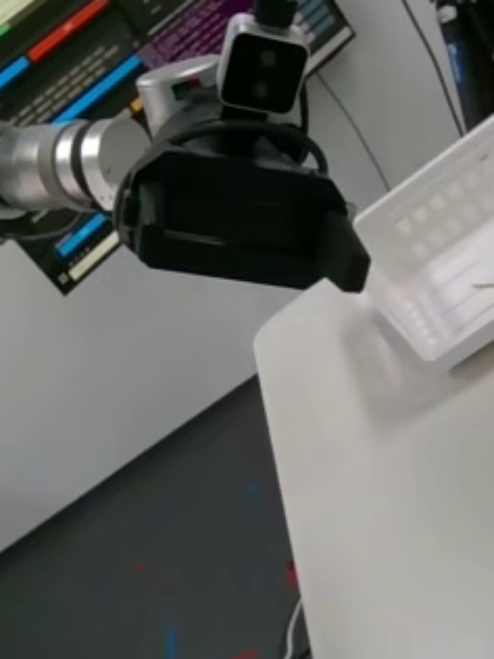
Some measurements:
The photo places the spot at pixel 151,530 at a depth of 2.6 m.
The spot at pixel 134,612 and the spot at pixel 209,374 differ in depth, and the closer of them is the spot at pixel 134,612.
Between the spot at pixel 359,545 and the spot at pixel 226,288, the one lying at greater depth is the spot at pixel 226,288.
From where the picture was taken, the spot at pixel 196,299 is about 2.8 m away.
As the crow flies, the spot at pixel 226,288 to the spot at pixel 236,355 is 0.3 m.
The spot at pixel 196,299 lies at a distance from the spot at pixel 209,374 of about 0.3 m.
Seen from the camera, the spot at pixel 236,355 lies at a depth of 2.9 m.
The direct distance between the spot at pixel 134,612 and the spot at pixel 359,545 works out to 1.8 m.
